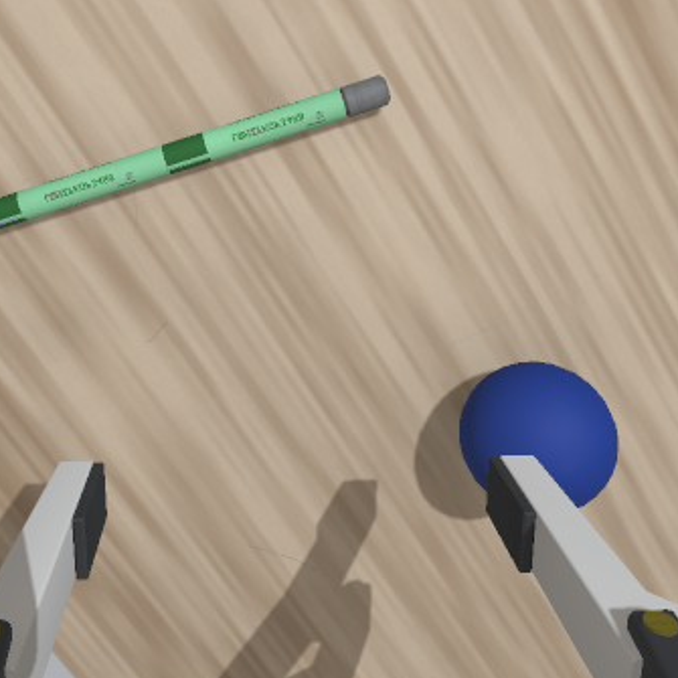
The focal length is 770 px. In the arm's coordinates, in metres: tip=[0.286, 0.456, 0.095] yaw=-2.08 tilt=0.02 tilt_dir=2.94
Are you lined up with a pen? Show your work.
Pen: at (183, 154)
Going straight down, the gripper lands at: (281, 368)
Error right in the picture ~ -0.026 m
Error up in the picture ~ 0.063 m
Picture right, in the arm's axes = (cos(yaw), sin(yaw)) = (cos(-2.08), sin(-2.08)) = (-0.487, -0.873)
Picture up, in the arm's axes = (-sin(yaw), cos(yaw)) = (0.873, -0.487)
Move = error right * picture right + error up * picture up = -0.026 * (-0.487, -0.873) + 0.063 * (0.873, -0.487) = (0.068, -0.008) m
Goal = tip + move = (0.286, 0.456) + (0.068, -0.008) = (0.354, 0.448) m
Distance to move = sqrt(0.068**2 + (-0.008)**2) = 0.068 m
Lined up (within 0.02 m)? 0.068 >= 0.02, so no
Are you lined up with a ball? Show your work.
Ball: at (541, 428)
Going straight down, the gripper lands at: (281, 368)
Error right in the picture ~ 0.061 m
Error up in the picture ~ -0.001 m
Picture right, in the arm's axes = (cos(yaw), sin(yaw)) = (cos(-2.08), sin(-2.08)) = (-0.487, -0.873)
Picture up, in the arm's axes = (-sin(yaw), cos(yaw)) = (0.873, -0.487)
Move = error right * picture right + error up * picture up = 0.061 * (-0.487, -0.873) + (-0.001) * (0.873, -0.487) = (-0.031, -0.053) m
Goal = tip + move = (0.286, 0.456) + (-0.031, -0.053) = (0.255, 0.403) m
Distance to move = sqrt((-0.031)**2 + (-0.053)**2) = 0.061 m
Lined up (within 0.02 m)? 0.061 >= 0.02, so no
